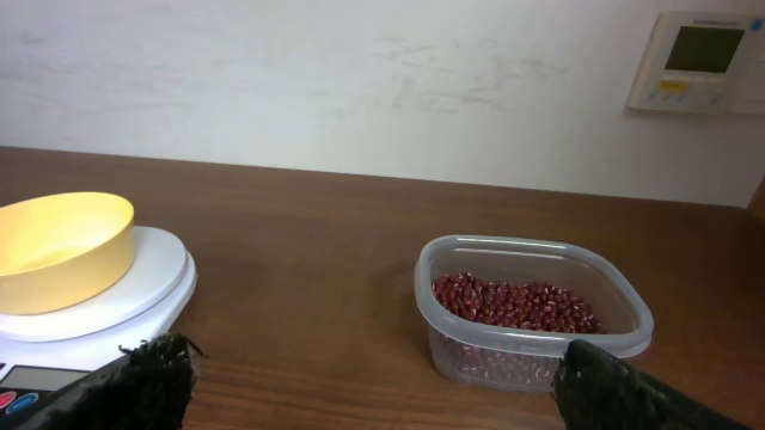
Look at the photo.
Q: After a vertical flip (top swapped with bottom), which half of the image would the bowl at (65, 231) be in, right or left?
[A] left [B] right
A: [A] left
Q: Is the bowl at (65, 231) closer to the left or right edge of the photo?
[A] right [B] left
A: [B] left
